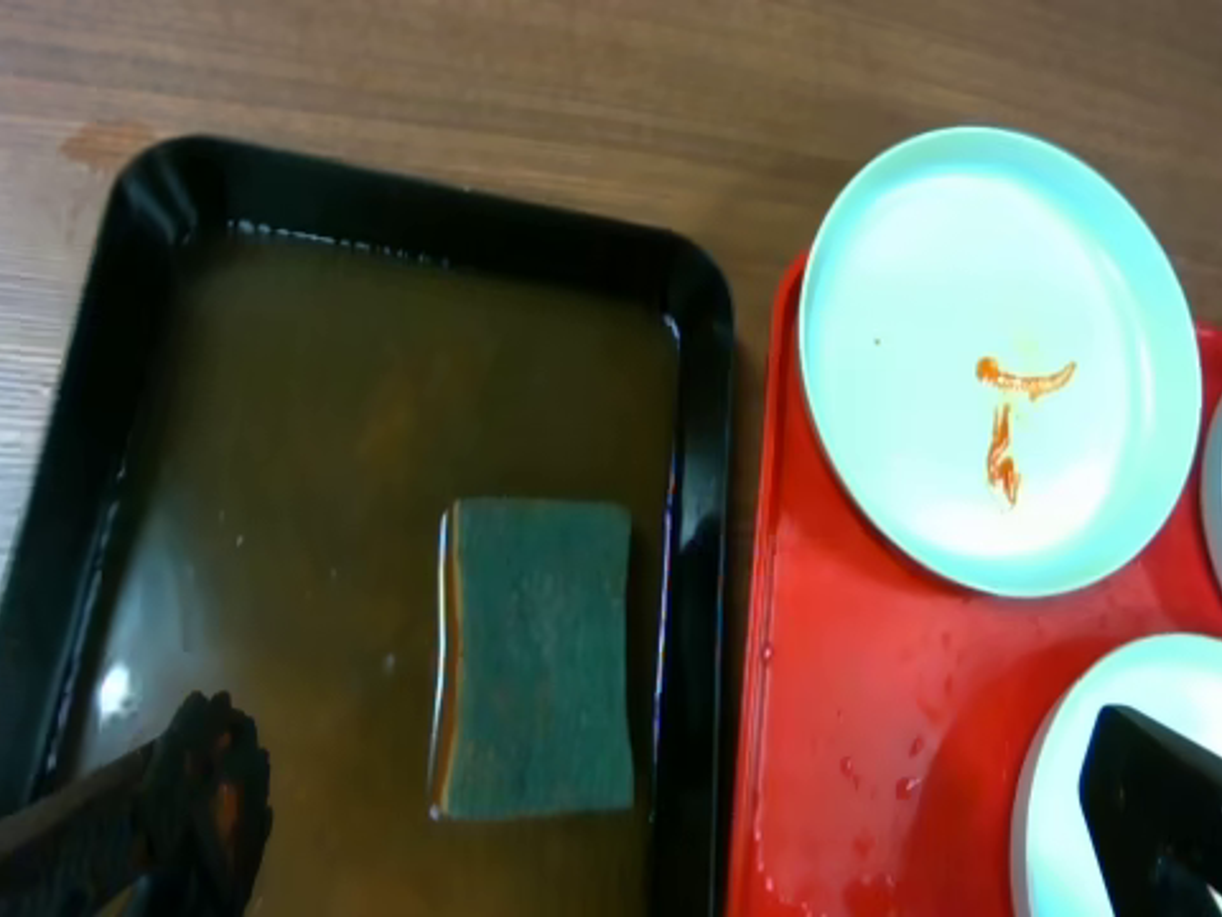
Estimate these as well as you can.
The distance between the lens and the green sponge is 23.3cm.
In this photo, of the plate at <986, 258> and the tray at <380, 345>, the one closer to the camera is the tray.
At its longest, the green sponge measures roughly 9.0cm.
